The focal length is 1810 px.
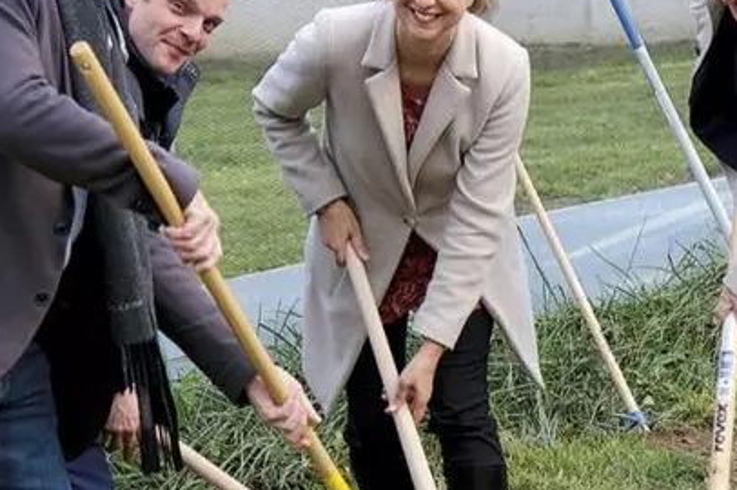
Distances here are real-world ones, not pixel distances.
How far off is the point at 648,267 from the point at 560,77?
4.25ft

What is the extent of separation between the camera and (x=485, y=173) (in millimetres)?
3937

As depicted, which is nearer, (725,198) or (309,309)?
(309,309)

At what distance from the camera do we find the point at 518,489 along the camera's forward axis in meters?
5.04

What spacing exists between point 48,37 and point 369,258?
1.50 meters

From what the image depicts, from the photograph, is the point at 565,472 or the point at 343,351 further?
the point at 565,472

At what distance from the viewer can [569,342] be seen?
596 cm

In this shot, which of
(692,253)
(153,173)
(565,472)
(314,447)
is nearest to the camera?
(153,173)

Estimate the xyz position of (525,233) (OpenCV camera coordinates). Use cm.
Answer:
(62, -5, 717)

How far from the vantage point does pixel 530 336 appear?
4.24m

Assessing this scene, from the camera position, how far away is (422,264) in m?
4.16

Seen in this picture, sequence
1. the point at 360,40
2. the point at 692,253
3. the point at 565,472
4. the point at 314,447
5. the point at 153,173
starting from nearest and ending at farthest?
the point at 153,173 < the point at 314,447 < the point at 360,40 < the point at 565,472 < the point at 692,253

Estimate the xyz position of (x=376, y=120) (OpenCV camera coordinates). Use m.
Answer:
(0.02, -0.27, 3.96)

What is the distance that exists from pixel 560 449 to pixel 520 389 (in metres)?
0.40

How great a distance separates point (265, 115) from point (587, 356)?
6.89 ft

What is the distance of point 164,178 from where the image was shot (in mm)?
2695

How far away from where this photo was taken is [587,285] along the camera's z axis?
689 centimetres

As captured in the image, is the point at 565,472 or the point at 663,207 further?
the point at 663,207

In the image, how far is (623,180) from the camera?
7.91 meters

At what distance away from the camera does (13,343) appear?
8.84 feet

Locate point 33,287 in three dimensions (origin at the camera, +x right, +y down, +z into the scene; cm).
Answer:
(-50, 6, 272)

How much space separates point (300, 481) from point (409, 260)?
1074mm

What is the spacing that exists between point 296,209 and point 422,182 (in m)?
2.71
